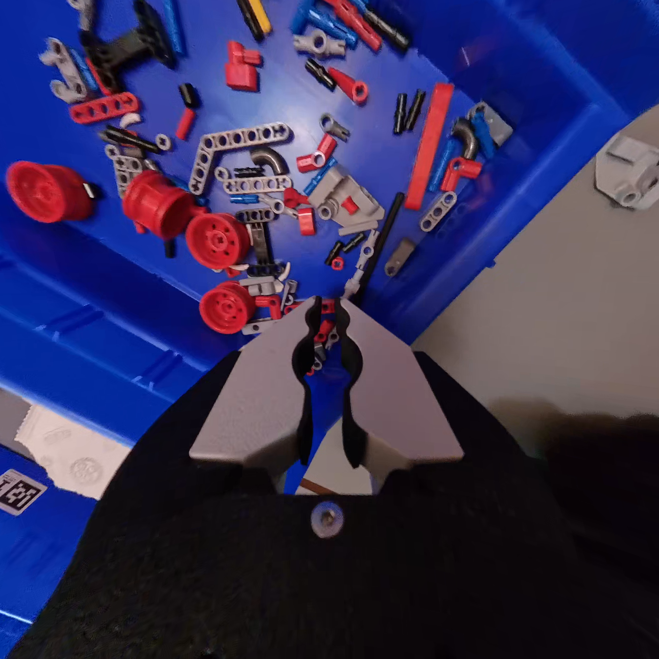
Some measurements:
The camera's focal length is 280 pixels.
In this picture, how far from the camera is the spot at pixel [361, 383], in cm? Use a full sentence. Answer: The depth of the spot at pixel [361, 383] is 8.4 cm.
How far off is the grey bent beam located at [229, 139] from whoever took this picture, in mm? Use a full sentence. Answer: The grey bent beam located at [229, 139] appears at a camera distance of 146 mm.
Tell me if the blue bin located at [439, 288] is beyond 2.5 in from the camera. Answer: Yes
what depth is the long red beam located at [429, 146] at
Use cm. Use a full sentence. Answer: The long red beam located at [429, 146] has a depth from the camera of 14.0 cm.
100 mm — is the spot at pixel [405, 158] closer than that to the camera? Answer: No
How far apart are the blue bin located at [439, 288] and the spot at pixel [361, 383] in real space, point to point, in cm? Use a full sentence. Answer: The distance separating the blue bin located at [439, 288] and the spot at pixel [361, 383] is roughly 7.3 cm.
